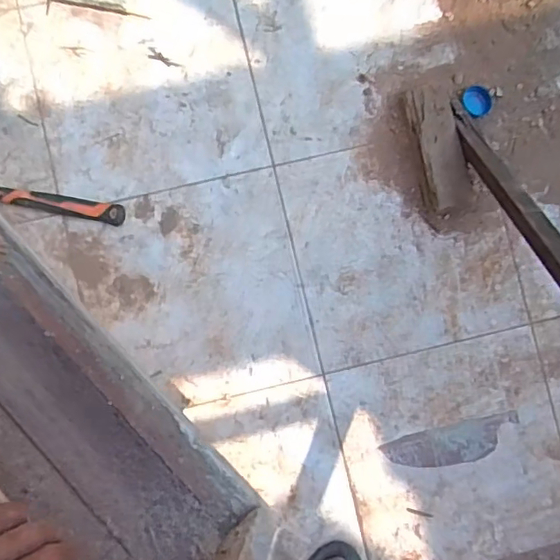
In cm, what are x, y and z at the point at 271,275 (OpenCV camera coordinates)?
(-1.7, -0.9, 100.1)

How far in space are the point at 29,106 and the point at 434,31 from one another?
0.757 metres

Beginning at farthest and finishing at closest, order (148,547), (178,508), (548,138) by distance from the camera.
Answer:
(548,138)
(178,508)
(148,547)

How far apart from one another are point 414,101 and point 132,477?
2.460 feet

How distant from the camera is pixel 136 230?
0.999 metres

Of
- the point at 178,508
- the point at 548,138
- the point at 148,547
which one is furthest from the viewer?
the point at 548,138

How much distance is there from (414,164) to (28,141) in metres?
0.711

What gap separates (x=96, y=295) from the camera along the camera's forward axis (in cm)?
99.5

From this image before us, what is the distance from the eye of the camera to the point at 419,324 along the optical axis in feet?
3.244

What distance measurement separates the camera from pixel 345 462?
39.12 inches

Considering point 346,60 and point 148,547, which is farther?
point 346,60

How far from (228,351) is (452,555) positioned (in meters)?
0.557

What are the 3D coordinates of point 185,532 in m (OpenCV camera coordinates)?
(-0.109, 0.292, 0.627)

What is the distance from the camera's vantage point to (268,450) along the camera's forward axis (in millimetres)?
989

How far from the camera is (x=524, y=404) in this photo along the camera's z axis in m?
0.996

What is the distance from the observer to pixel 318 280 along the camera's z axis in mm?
998

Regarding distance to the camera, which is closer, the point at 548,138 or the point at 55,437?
the point at 55,437

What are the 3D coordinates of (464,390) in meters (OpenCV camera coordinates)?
(0.340, 0.204, 1.000)

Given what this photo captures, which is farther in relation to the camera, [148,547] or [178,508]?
[178,508]

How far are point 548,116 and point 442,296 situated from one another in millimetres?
372

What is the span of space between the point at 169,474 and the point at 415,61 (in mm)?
808

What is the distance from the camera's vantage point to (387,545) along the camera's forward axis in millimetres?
988

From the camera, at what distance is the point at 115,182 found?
39.39 inches
